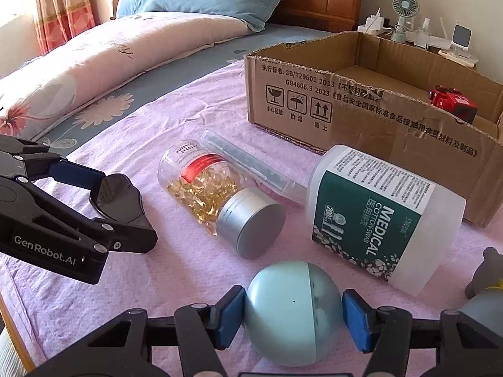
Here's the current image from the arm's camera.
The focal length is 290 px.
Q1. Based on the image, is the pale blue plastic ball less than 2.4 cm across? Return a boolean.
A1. False

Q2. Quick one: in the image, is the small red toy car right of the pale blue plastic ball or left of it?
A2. Right

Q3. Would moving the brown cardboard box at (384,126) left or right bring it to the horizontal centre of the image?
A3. Left

